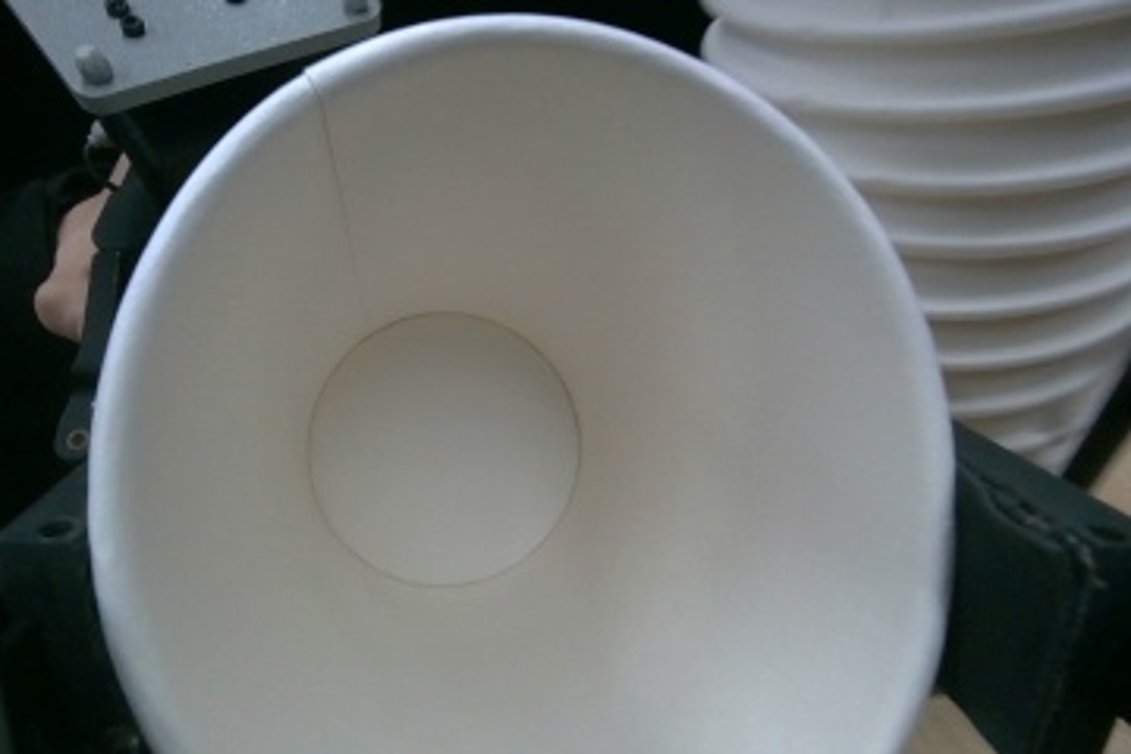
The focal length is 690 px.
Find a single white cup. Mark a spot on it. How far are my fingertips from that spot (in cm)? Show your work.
Where the fingertips would meet: pixel (524, 416), depth ≈ 11.2 cm
Single white cup: pixel (482, 441), depth ≈ 12.9 cm
Ahead = object depth − fingertip depth = 12.9 − 11.2 = 1.7 cm
Right of the fingertips ≈ -0.7 cm
Down from the fingertips ≈ 0.6 cm
Distance = √(ahead² + right² + down²) = √(1.7² + (-0.7)² + 0.6²) = 1.9 cm
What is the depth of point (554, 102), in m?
0.08
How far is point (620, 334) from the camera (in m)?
0.10
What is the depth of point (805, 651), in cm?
7.9
